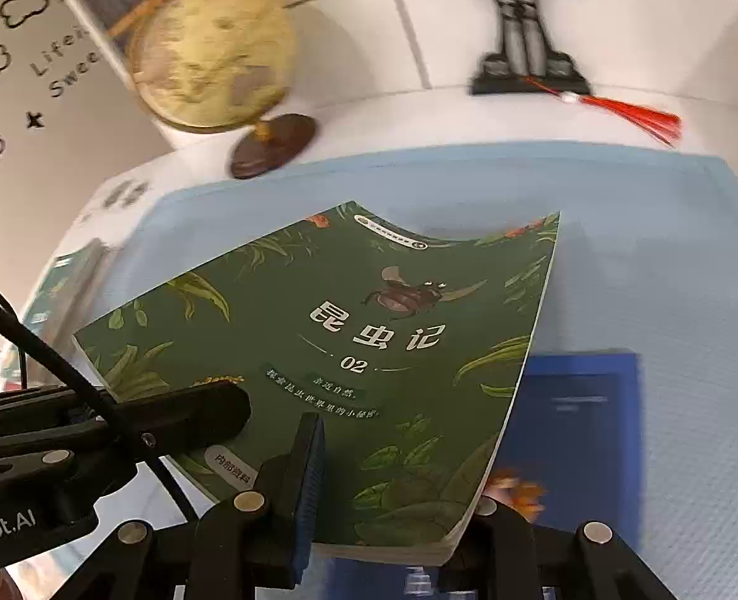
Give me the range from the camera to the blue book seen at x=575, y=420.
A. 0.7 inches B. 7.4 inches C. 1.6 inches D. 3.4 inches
B
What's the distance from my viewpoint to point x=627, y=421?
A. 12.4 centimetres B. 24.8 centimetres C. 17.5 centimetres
C
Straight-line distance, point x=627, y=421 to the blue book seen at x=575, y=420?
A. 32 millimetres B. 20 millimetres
A
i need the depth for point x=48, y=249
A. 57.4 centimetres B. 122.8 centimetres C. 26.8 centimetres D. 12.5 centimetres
B
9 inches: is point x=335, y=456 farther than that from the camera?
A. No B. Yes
A
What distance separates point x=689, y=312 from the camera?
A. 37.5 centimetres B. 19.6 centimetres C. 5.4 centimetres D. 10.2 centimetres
B
